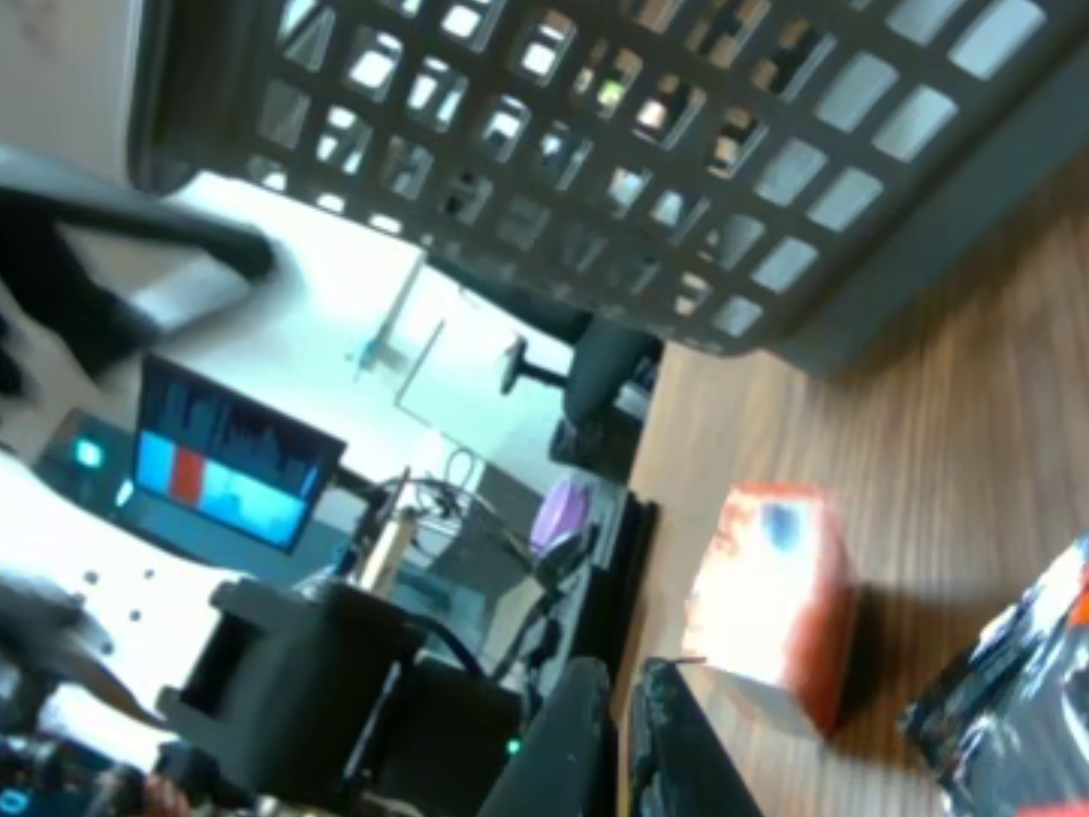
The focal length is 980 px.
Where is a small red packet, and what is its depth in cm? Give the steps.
Location: (773, 592)
Edge pixels: (691, 591), (852, 617)
Size in pixels = sqrt((852 - 691)^2 + (617 - 591)^2) = 163 px
Real size: about 4.5 cm
Depth = focal length * real size / size in pixels = 980 * 4.5 / 163 = 27.1 cm
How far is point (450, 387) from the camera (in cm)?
354.1
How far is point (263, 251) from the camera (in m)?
0.234
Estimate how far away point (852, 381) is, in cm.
38.7
